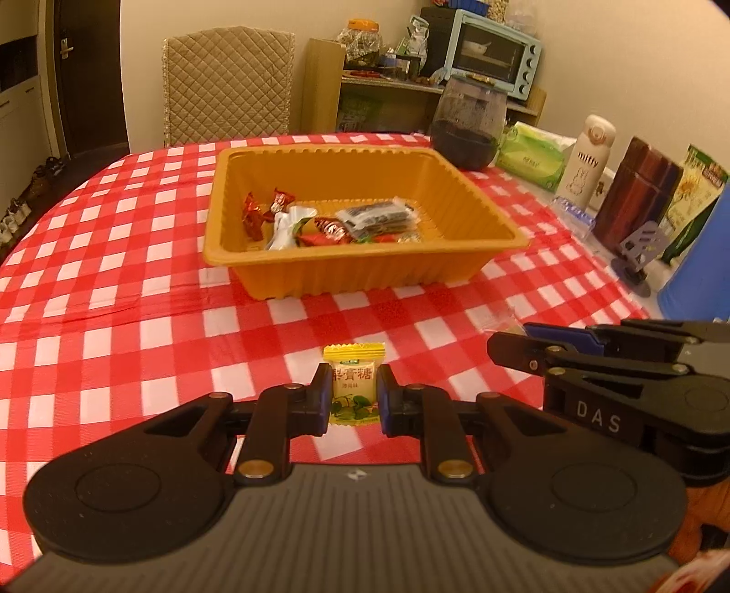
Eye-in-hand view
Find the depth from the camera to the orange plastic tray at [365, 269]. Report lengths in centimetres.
26.6 centimetres
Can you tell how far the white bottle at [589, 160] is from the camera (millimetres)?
445 millimetres
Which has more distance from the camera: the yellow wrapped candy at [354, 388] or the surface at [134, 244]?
The surface at [134, 244]
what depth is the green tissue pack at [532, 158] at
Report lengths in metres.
0.567 metres
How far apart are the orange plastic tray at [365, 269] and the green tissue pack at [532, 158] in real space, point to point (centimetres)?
51.1 centimetres
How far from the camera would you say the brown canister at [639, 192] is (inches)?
14.9 inches
